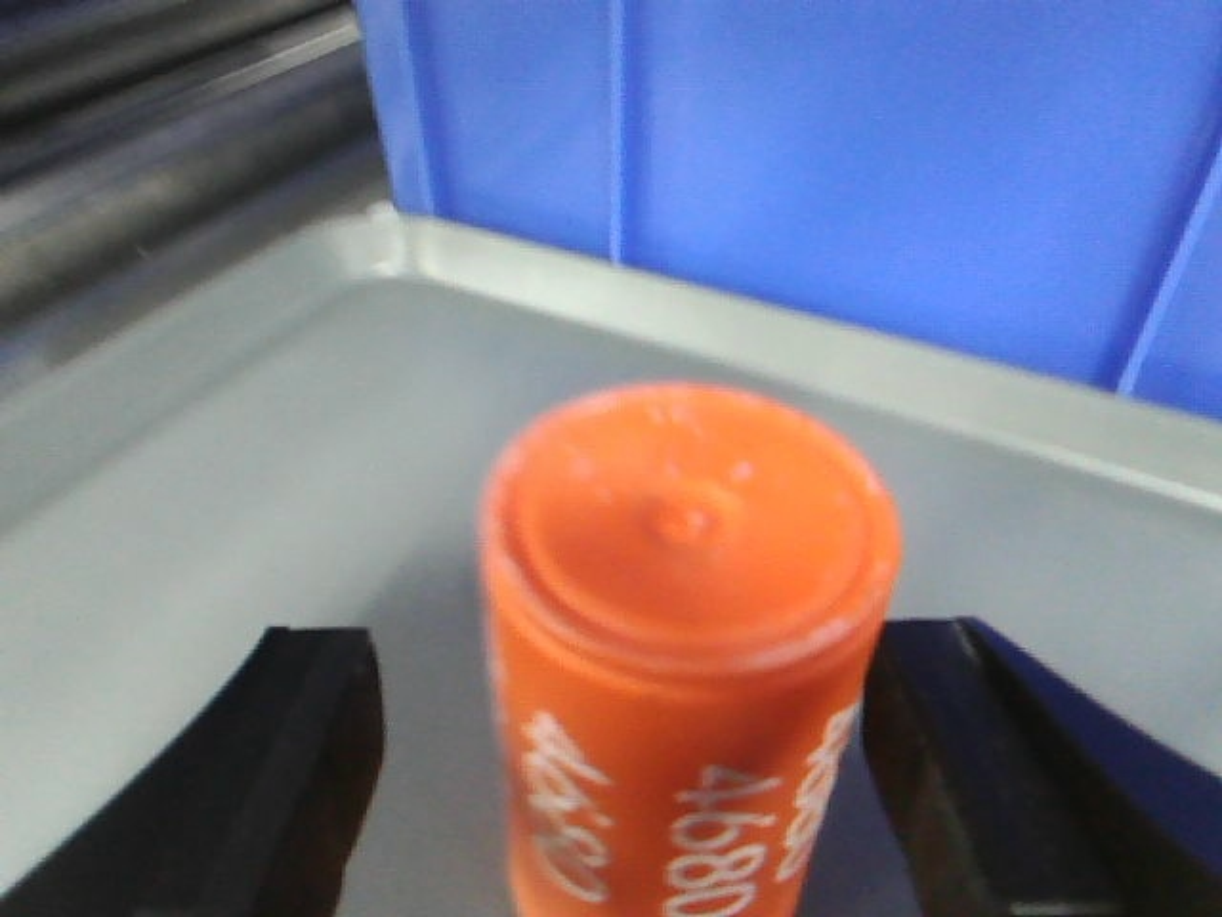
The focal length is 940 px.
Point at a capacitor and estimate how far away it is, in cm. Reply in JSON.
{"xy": [688, 633], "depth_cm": 8.9}
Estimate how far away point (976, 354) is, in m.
0.242
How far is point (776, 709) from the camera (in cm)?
8.6
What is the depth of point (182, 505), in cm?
21.3
